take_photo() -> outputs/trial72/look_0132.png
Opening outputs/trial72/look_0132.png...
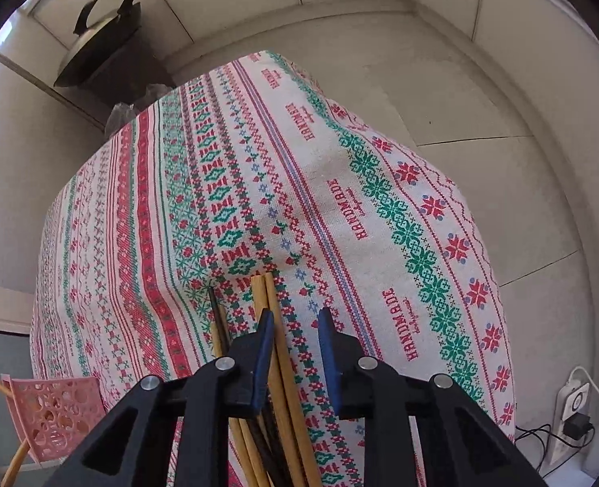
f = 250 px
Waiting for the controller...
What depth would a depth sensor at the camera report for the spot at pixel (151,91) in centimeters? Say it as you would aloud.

Fifty centimetres.

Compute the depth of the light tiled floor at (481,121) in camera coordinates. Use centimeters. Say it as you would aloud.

Forty centimetres.

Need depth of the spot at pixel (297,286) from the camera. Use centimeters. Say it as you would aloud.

Thirteen centimetres.

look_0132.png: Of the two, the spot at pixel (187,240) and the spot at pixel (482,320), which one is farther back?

The spot at pixel (187,240).

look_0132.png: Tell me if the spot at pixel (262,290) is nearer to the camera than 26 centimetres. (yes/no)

Yes.

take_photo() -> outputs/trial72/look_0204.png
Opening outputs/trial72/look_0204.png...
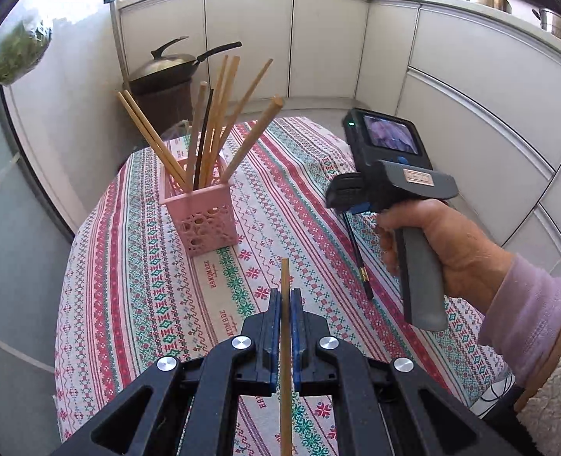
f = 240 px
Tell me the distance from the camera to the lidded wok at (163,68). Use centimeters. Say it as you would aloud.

Sixty-three centimetres.

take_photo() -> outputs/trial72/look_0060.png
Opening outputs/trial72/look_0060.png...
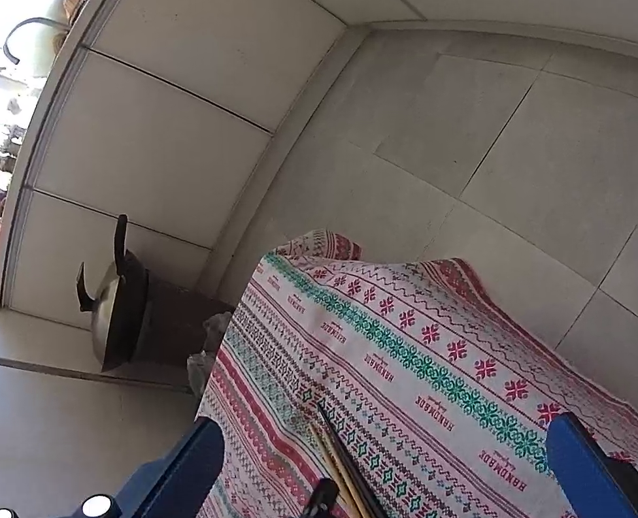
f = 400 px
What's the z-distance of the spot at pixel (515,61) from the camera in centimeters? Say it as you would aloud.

Sixty-three centimetres.

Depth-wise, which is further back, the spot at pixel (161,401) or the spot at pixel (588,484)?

The spot at pixel (161,401).

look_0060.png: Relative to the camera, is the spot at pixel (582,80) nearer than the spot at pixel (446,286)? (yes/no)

No.

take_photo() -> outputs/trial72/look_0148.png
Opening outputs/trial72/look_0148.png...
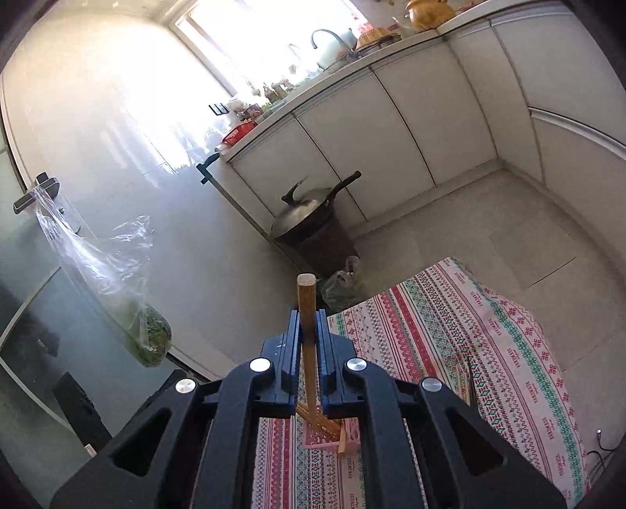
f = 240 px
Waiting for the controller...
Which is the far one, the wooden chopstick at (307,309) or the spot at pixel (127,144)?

The spot at pixel (127,144).

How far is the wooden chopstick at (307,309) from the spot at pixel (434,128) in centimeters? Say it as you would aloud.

One hundred ten centimetres.

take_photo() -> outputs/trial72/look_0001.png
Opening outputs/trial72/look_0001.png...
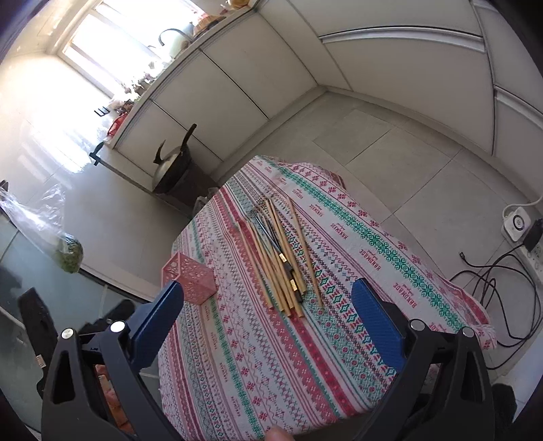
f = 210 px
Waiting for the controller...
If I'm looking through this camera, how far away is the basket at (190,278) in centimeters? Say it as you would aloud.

Thirty-eight centimetres.

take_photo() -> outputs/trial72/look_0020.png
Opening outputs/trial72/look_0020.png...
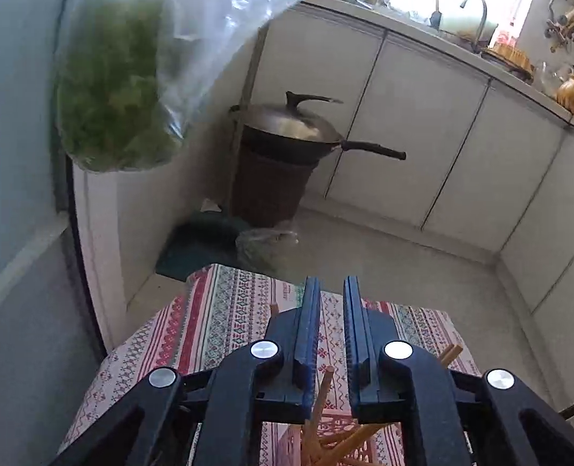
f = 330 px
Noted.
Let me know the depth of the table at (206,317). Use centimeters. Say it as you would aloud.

Forty-five centimetres.

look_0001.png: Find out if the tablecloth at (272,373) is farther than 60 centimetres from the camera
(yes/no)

No.

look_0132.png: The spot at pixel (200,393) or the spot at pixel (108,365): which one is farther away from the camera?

The spot at pixel (108,365).

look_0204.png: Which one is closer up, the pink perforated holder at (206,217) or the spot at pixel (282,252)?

The pink perforated holder at (206,217).

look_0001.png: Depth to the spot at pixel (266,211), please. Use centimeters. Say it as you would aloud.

Forty-six centimetres.

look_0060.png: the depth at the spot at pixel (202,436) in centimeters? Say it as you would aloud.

Ten centimetres.

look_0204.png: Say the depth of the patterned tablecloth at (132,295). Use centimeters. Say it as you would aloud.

Twenty-five centimetres.

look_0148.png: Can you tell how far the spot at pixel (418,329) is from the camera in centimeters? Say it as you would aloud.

Forty-one centimetres.

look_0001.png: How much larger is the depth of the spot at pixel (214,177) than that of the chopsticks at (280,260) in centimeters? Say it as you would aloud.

One hundred centimetres.

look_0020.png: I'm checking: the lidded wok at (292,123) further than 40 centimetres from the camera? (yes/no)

Yes.

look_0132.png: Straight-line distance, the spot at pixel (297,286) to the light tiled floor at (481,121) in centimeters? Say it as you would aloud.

Fifty-eight centimetres.

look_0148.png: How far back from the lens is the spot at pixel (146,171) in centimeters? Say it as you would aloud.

Sixty-three centimetres.

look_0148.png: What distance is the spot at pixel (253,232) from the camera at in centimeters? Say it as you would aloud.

One hundred three centimetres.

